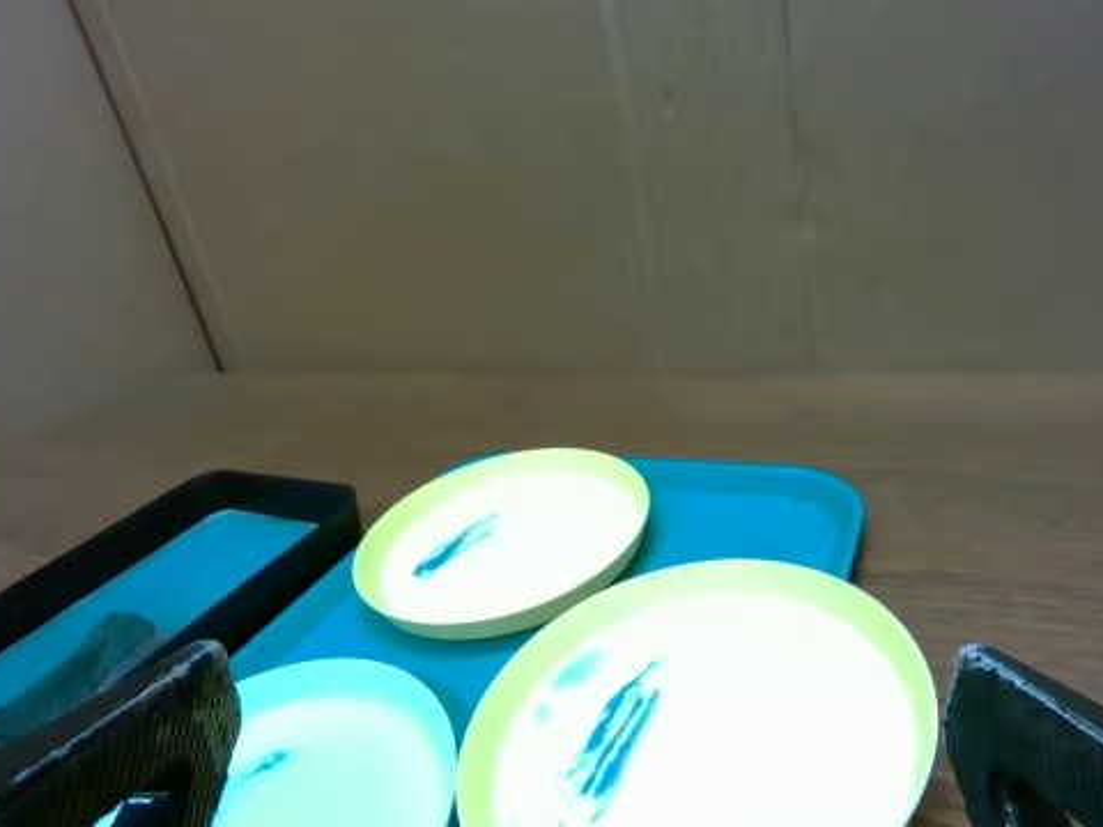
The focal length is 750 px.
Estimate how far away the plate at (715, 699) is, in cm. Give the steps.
Actual span ~ 18.2 cm
Opposite edges: (486, 693), (934, 693)
Span in the image = 934 - 486 = 448 px
Depth = focal length * actual span / span in the image = 750 * 18.2 / 448 = 30.5 cm
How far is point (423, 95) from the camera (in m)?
0.696
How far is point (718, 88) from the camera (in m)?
0.566
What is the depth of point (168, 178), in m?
0.932
